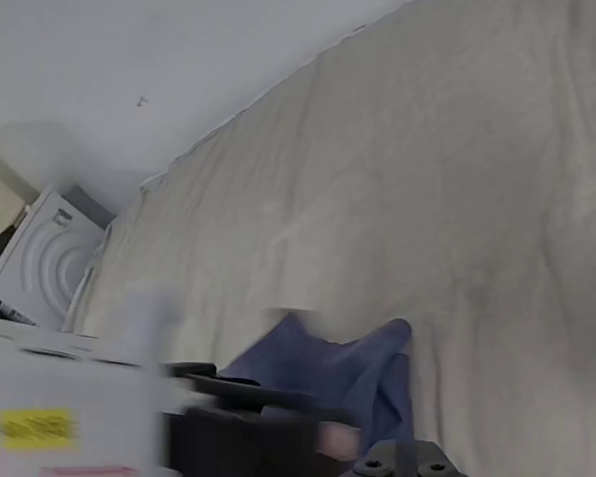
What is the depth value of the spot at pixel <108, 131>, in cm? The range from the camera to the spot at pixel <108, 131> is 159.3 cm.
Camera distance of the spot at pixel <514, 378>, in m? The distance between the lens and the spot at pixel <514, 378> is 0.244 m.
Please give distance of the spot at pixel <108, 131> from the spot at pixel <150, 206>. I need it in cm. A string stretched from the spot at pixel <108, 131> to the spot at pixel <150, 206> would measure 54.0 cm.
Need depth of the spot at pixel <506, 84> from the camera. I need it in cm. In this image, the depth of the spot at pixel <506, 84> is roughly 43.0 cm.
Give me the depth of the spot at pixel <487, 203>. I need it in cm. The distance between the lens and the spot at pixel <487, 203> is 35.0 cm.
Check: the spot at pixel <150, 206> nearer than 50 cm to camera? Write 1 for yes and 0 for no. 0
